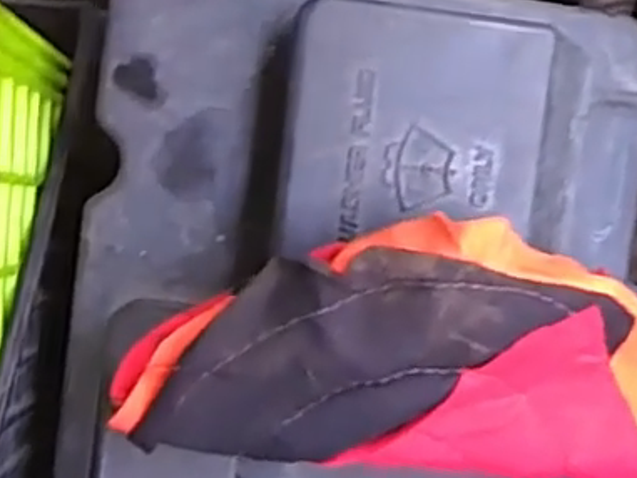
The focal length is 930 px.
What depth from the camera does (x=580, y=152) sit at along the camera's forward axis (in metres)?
0.326

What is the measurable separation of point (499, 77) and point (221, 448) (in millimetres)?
141

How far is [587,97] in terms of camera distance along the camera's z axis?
1.054 ft

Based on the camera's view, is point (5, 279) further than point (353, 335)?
Yes

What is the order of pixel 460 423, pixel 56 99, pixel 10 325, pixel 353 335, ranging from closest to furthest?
pixel 353 335, pixel 460 423, pixel 10 325, pixel 56 99

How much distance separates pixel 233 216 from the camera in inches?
12.38

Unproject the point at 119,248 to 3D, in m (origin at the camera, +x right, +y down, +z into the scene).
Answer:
(-0.067, 0.003, 0.309)

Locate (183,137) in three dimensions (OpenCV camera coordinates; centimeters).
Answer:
(-4.5, -3.4, 31.0)

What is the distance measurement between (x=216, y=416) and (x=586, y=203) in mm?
152

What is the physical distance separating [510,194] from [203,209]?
0.100 meters

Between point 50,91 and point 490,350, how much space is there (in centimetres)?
20.0

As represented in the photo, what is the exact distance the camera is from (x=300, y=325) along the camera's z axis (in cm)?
25.2

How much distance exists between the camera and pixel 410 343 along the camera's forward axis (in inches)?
9.93

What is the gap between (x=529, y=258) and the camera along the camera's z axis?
0.891ft

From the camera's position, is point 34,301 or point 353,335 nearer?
point 353,335

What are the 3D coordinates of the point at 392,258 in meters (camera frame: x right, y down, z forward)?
(0.020, 0.005, 0.249)

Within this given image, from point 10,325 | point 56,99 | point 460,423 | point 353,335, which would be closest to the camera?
point 353,335

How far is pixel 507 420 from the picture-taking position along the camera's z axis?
0.921 feet

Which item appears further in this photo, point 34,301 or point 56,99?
point 56,99

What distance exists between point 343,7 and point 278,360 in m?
0.110

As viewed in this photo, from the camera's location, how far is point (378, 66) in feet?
0.946

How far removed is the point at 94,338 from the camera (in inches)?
12.08
